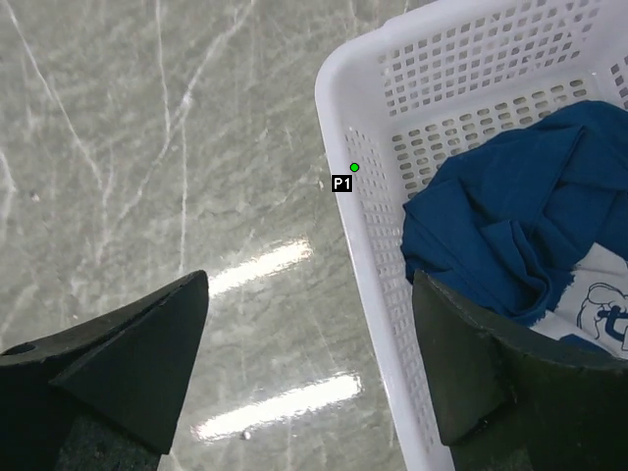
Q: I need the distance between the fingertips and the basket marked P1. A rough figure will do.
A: 6 inches
